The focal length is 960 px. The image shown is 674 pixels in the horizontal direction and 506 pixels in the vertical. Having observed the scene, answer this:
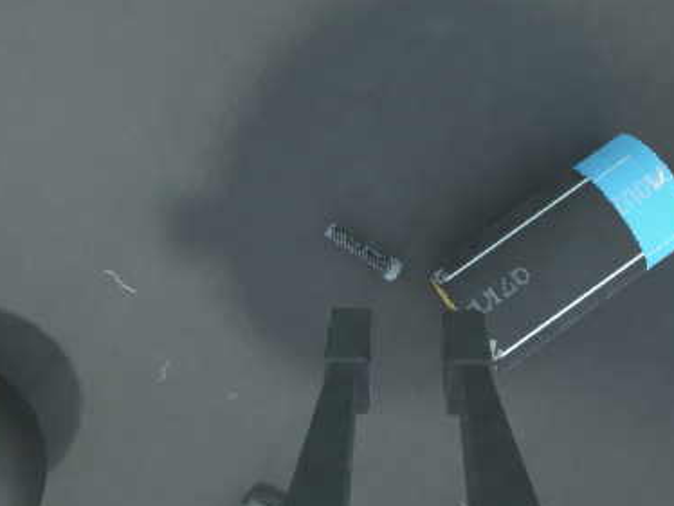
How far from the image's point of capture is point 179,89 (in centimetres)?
18.6

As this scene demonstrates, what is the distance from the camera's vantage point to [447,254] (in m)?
0.206

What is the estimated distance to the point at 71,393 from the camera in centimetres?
20.0

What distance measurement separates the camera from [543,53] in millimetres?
196

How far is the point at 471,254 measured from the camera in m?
0.190

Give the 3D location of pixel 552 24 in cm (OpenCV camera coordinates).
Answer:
(4.4, -4.7, 19.5)

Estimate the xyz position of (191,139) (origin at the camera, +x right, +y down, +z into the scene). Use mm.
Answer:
(-28, -22, 189)

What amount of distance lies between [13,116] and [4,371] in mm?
51

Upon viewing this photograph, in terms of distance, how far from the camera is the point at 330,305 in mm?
205

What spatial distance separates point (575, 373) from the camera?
0.221m

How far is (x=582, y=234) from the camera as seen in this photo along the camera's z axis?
18.3 centimetres
